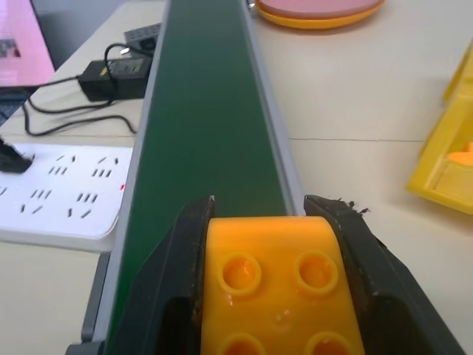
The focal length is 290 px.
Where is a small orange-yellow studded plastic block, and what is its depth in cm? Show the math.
Position in the image: (277, 285)
Edges: (205, 285), (347, 285)
Size in pixels = 347 - 205 = 142 px
Actual size ≈ 3.2 cm
Distance from the camera = focal length × actual size / size in pixels = 290 × 3.2 / 142 = 6.5 cm
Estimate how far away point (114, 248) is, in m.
0.144
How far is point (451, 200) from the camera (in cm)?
18.6
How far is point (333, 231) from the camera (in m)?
0.078
